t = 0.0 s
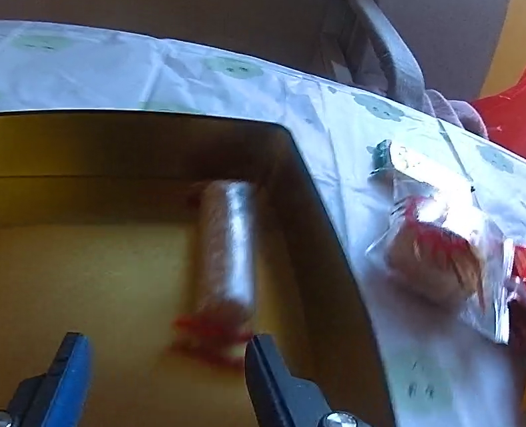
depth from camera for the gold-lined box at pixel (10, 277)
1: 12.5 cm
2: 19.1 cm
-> 2
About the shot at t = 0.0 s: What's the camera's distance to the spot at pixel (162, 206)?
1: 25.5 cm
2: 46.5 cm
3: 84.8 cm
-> 1
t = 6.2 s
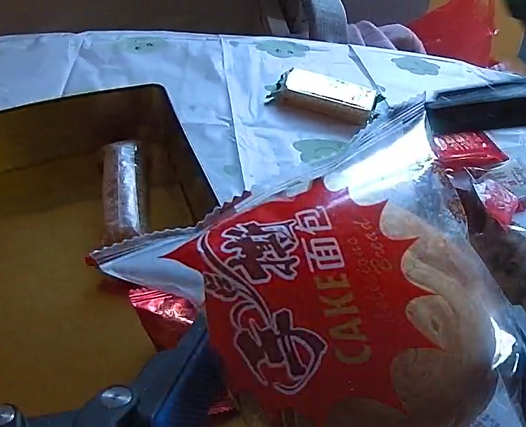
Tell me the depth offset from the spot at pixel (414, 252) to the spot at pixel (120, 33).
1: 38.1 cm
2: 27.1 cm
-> 1
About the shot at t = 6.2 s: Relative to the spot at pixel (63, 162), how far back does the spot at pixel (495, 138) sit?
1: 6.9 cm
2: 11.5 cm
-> 2
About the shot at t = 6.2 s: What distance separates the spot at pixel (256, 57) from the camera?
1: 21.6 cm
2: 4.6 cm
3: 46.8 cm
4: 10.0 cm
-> 3
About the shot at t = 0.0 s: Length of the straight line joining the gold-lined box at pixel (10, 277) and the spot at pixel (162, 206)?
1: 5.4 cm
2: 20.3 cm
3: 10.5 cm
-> 3
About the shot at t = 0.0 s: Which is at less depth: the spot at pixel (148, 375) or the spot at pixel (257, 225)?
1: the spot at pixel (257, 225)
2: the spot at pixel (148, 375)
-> 2
